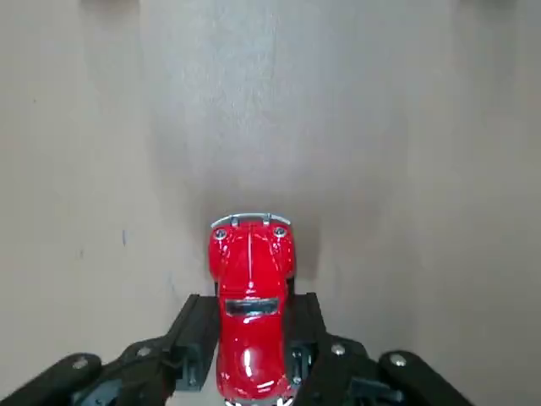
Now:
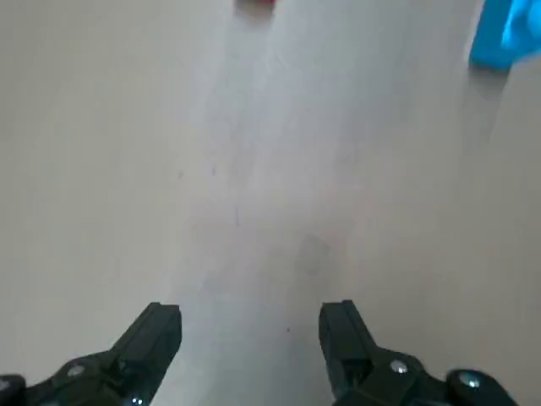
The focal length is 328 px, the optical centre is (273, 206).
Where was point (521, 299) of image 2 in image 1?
out of view
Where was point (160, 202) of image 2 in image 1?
[69, 298]
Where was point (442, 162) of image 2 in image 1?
[445, 152]
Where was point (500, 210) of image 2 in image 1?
out of view
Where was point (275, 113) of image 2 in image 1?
[187, 143]
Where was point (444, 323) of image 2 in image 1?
[501, 375]
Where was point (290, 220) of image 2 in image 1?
hidden
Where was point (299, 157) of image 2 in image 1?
[237, 195]
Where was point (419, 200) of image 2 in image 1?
[424, 213]
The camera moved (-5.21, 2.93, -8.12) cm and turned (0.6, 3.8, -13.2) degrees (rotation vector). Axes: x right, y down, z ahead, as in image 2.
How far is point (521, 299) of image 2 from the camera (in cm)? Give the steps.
In image 1: out of view, so can't triangulate
Estimated depth ≈ 28.5 cm
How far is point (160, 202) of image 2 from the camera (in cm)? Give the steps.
In image 1: (69, 298)
Lens distortion: small
With the camera's turn undone = (69, 298) rotated by (-0.6, -3.8, 13.2) degrees = (20, 252)
Parallax in x = 20 - 160 = -140 px
Pixels from centre = 20 - 273 = -253 px
Depth = (focal length × move right - pixels from centre × move ahead) / parallax = (328 × (-5.21) - (-253) × (-8.12)) / (-140) = (-1708.88 - 2054.36) / (-140) = -3763.24 / (-140) = 26.9 cm
